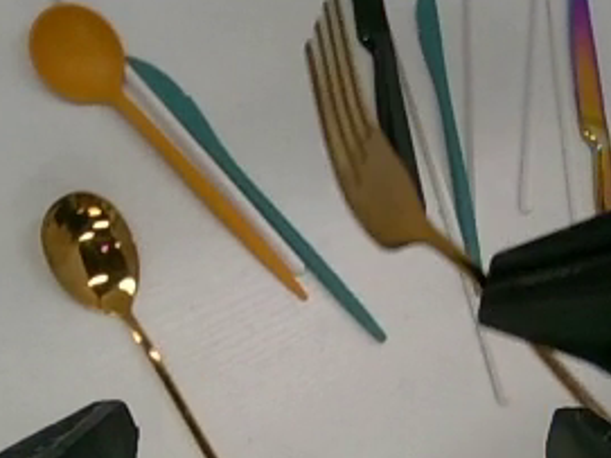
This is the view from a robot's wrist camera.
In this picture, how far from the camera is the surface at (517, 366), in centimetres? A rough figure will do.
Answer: 47
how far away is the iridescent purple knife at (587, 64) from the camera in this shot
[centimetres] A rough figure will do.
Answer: 55
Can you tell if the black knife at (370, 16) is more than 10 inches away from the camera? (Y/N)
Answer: Y
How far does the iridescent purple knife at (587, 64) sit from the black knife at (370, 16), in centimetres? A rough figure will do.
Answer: 15
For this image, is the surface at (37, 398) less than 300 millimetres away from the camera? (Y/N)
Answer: N
